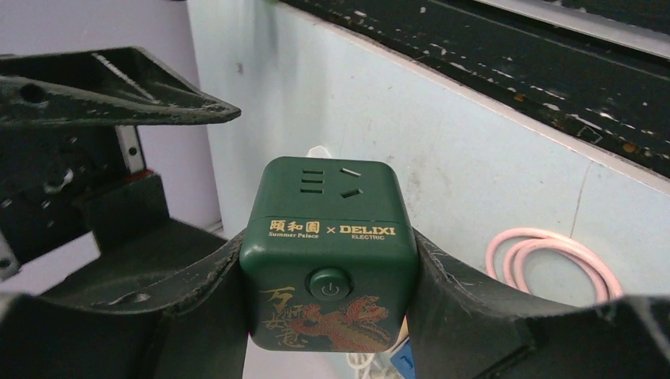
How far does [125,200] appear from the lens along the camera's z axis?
0.684ft

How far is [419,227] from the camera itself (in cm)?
38.5

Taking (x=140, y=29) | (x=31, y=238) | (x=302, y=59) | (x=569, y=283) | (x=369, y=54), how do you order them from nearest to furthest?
(x=31, y=238), (x=569, y=283), (x=369, y=54), (x=302, y=59), (x=140, y=29)

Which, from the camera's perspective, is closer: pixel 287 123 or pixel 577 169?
pixel 577 169

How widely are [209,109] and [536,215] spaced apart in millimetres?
259

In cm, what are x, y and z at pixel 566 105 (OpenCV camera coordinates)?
(15.7, -5.8, 22.9)

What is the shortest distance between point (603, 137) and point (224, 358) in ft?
0.84

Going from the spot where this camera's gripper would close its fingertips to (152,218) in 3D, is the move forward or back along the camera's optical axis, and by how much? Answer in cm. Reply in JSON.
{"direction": "forward", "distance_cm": 7.9}

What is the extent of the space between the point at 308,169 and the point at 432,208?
25.5cm

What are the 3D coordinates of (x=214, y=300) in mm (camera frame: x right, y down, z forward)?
(-30, 27, 82)

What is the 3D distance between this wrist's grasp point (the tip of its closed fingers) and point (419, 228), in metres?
0.26

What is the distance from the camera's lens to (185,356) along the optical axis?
6.6 cm

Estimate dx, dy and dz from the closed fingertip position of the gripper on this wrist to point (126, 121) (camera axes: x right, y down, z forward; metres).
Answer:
(-0.093, -0.048, 0.002)

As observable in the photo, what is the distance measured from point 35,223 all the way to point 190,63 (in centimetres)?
64.3

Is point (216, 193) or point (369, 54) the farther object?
point (216, 193)

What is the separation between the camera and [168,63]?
2.305ft

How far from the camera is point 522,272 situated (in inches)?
11.75

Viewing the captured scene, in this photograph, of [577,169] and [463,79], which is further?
[463,79]

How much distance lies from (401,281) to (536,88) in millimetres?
207

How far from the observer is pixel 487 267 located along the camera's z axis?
0.33m

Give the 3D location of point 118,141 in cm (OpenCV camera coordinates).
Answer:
(-13.4, -3.0, 20.5)

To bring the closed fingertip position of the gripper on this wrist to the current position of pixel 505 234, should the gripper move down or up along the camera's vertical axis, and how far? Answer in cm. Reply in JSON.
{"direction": "down", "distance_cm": 2.1}

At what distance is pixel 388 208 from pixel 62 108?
0.470ft

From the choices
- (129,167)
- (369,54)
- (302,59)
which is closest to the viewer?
(129,167)

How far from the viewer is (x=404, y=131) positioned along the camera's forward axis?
0.35 m

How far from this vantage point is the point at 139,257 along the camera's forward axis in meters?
0.20

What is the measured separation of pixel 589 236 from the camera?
252mm
